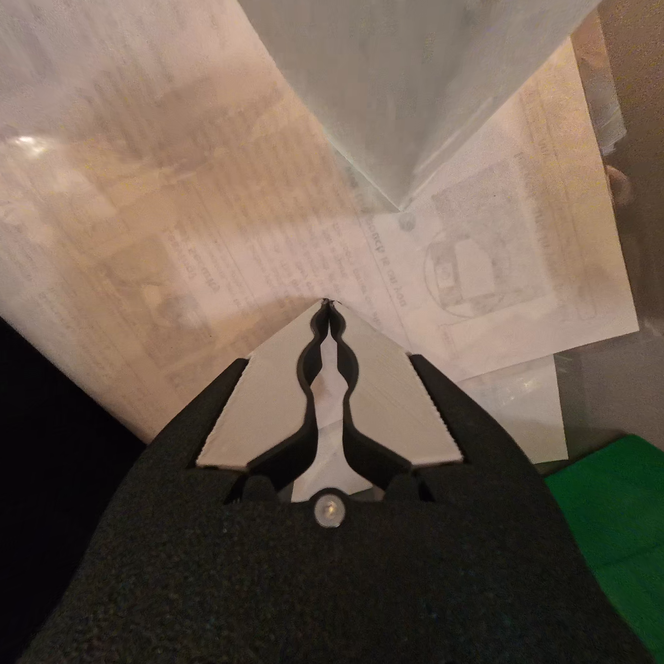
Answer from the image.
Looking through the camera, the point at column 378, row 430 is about 71 mm away.
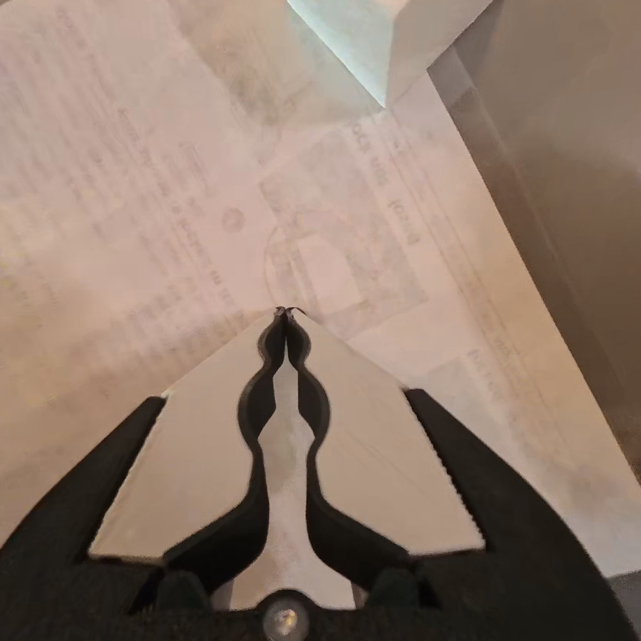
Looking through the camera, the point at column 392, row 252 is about 147 mm away.
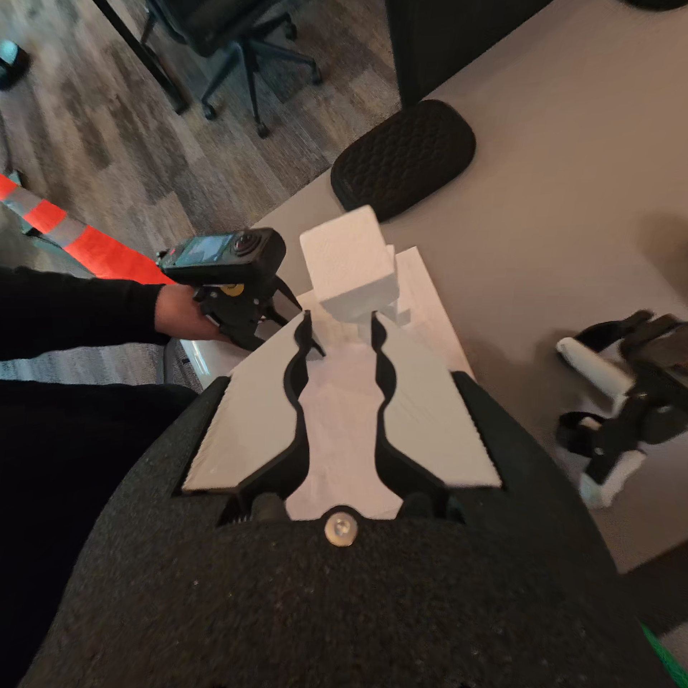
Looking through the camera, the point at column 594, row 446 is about 227 mm away.
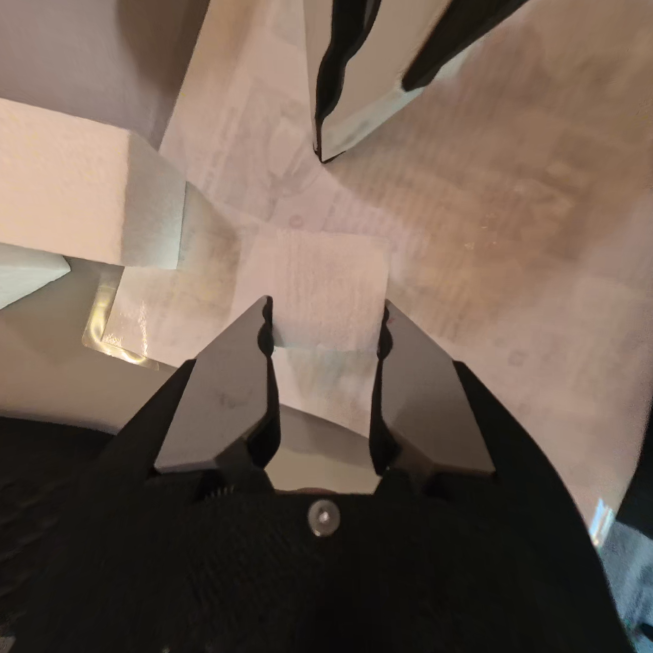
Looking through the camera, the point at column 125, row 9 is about 134 mm away.
